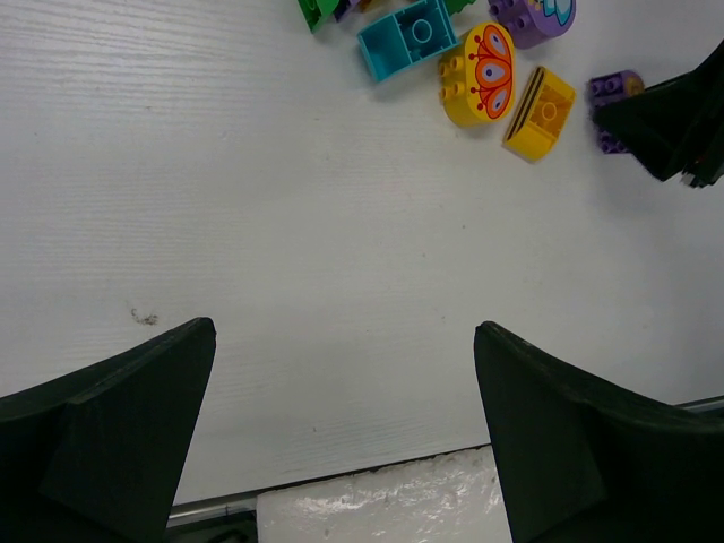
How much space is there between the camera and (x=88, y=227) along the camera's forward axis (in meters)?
0.260

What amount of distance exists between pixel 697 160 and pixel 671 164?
14 mm

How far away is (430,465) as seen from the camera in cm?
37.4

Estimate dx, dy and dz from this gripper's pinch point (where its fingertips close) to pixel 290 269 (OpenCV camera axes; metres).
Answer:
(-0.041, -0.023, 0.155)

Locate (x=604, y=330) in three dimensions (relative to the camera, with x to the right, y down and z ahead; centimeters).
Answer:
(23.1, 4.9, 40.9)

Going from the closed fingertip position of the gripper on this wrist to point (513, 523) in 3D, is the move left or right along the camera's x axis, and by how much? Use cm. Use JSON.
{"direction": "right", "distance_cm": 4.5}

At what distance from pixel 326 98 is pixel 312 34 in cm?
4.0

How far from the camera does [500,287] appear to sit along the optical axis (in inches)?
14.27

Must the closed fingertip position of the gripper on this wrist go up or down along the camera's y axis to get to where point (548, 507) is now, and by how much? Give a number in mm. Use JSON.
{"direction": "down", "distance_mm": 31}

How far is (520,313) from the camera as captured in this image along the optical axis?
1.226ft

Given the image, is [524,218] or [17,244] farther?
[524,218]

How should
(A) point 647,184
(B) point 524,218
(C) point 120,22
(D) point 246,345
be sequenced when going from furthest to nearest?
1. (A) point 647,184
2. (B) point 524,218
3. (D) point 246,345
4. (C) point 120,22

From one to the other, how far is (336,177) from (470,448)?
0.857ft

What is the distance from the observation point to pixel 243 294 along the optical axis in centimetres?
29.7

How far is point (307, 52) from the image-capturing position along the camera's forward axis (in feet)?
0.923

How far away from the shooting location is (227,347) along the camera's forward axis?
30.0 cm

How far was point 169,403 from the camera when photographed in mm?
114

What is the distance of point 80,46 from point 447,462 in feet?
1.290

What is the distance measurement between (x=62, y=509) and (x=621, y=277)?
44.3 centimetres

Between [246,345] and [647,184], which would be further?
[647,184]

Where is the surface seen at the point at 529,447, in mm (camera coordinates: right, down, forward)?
(40, 39, 101)

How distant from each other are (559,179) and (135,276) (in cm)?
32.7

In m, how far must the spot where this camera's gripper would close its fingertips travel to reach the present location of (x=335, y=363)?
0.185

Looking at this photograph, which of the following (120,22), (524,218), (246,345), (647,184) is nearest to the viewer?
(120,22)

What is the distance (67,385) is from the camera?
88 millimetres

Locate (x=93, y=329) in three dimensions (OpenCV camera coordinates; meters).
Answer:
(-0.163, 0.032, 0.271)

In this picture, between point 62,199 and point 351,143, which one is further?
point 351,143
